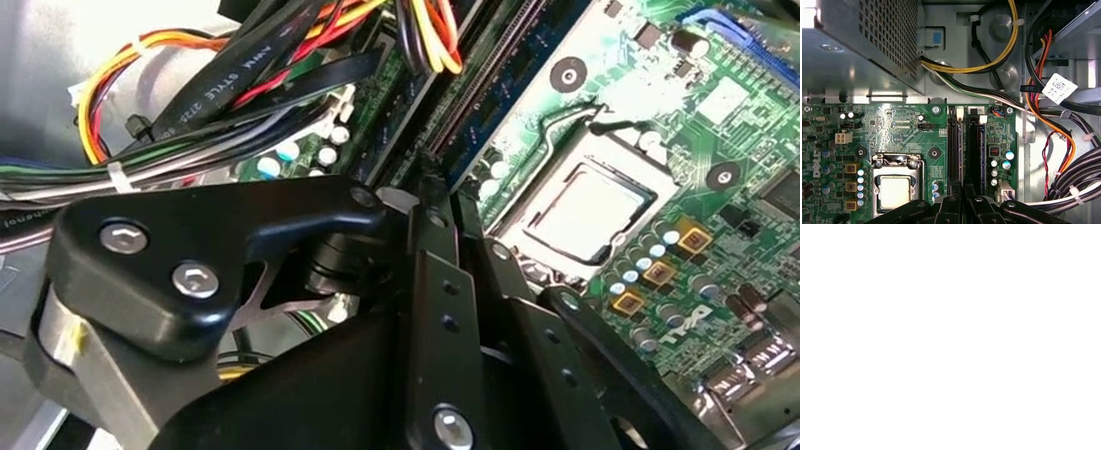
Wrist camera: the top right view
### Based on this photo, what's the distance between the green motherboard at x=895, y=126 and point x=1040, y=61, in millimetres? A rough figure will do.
144 mm

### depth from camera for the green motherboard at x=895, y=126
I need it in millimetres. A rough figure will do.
186 mm

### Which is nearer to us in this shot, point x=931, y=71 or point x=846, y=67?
point x=846, y=67

